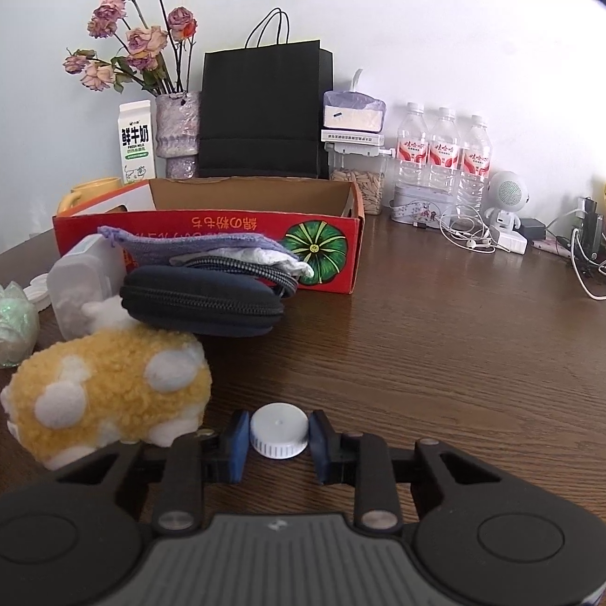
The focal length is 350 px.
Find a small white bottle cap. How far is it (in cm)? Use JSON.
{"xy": [278, 427], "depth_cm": 13.9}
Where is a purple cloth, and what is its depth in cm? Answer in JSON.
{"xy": [185, 242], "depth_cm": 21.2}
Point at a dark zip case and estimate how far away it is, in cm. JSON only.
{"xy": [203, 303], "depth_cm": 13.0}
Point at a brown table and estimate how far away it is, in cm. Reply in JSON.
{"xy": [442, 373], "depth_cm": 21.5}
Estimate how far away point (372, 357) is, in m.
0.230
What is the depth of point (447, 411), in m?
0.186
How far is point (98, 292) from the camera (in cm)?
21.5
